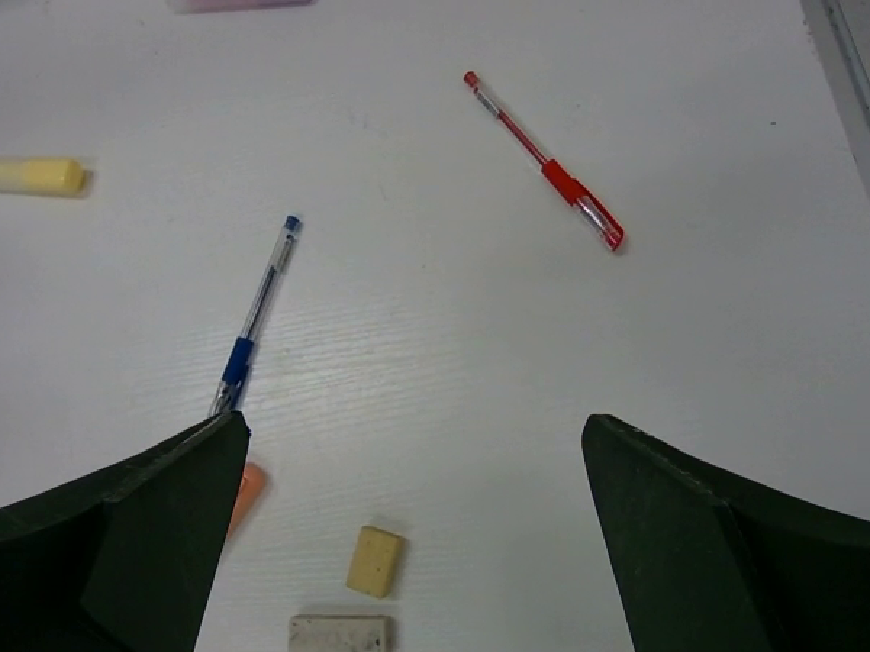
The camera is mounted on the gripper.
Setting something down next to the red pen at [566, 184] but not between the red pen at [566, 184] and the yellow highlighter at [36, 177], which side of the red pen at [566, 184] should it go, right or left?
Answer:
right
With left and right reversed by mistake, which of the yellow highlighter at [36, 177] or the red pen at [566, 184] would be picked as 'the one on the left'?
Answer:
the red pen
